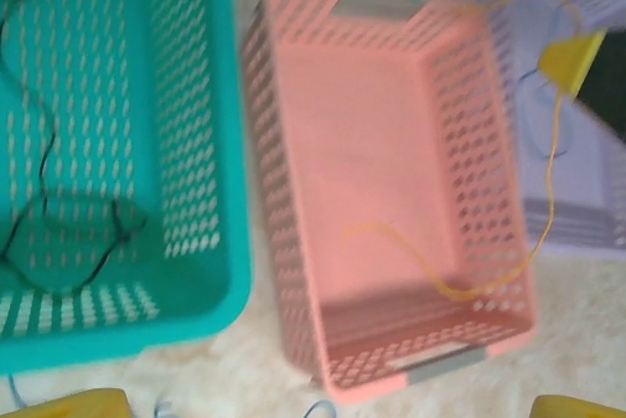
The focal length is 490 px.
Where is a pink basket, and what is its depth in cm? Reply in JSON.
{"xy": [379, 125], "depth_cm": 45.5}
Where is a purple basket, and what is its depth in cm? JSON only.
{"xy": [616, 197], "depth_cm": 59.1}
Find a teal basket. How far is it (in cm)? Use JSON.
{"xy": [127, 48], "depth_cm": 35.2}
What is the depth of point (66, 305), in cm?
28.3
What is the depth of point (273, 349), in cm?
38.8
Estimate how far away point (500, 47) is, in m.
0.45
